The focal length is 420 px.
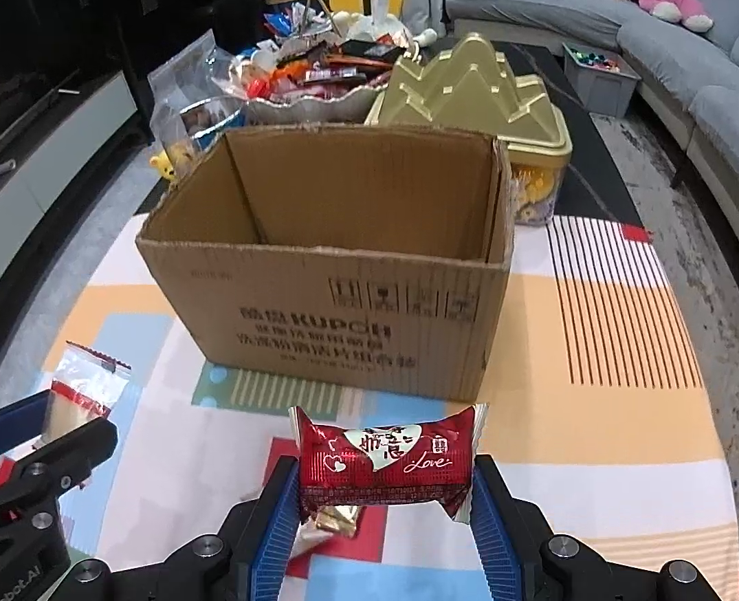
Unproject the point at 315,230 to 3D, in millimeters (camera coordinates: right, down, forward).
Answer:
(-51, -68, 399)

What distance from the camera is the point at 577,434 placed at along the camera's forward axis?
0.287m

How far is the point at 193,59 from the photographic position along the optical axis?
1.777 ft

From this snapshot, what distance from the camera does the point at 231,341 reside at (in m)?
0.313

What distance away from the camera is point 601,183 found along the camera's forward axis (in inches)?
19.10

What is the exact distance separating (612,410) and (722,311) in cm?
83.9

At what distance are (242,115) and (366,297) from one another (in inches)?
11.04

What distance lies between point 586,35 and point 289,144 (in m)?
1.740

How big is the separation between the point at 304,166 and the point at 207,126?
183 mm

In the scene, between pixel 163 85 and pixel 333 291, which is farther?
pixel 163 85

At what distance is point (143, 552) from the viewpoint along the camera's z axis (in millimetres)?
256

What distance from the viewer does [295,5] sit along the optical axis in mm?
799

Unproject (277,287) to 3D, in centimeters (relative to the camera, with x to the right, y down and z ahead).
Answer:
(-5.4, -0.8, 24.5)

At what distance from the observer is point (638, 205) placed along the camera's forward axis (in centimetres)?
104.4

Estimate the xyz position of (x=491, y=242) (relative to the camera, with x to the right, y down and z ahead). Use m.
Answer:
(0.093, -0.046, 0.317)

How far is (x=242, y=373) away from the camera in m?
0.354

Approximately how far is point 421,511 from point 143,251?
0.842ft

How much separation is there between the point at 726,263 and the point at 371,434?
1.279 m

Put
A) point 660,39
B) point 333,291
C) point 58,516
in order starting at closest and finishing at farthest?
point 58,516
point 333,291
point 660,39

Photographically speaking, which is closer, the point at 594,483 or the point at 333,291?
the point at 333,291

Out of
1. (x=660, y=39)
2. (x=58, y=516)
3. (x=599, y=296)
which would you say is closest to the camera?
(x=58, y=516)

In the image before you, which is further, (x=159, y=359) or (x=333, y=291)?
(x=159, y=359)

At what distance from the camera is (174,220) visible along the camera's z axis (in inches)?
11.20
